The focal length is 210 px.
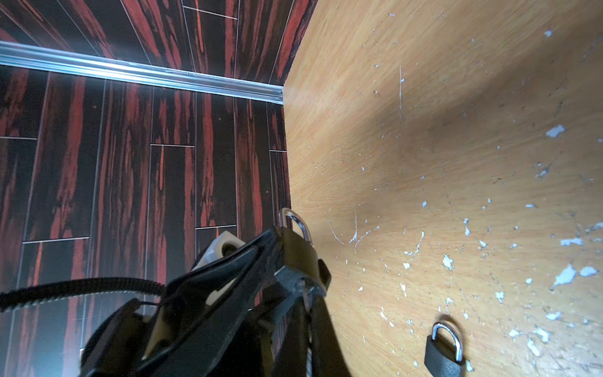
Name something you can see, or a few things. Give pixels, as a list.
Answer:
- thin metal key [305,298]

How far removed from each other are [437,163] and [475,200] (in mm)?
45

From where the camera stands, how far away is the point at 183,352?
0.08 meters

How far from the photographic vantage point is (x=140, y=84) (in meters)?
0.61

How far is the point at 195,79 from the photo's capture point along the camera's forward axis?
649 mm

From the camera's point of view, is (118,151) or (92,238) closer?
(92,238)

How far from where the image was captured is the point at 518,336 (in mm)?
147

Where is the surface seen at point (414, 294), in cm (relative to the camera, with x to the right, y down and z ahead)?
(11.4, 10.9, 22.7)

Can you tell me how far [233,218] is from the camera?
2.091 feet

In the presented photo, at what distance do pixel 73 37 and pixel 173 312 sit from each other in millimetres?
730

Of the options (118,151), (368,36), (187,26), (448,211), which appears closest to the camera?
(448,211)

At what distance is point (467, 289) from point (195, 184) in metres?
0.64

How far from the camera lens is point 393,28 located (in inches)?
9.68

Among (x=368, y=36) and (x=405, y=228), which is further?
(x=368, y=36)

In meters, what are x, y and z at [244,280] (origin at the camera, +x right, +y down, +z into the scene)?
(-0.029, 0.040, 0.096)

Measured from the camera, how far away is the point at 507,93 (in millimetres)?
150

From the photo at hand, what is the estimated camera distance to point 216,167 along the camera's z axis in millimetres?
646

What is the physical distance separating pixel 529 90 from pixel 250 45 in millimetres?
597
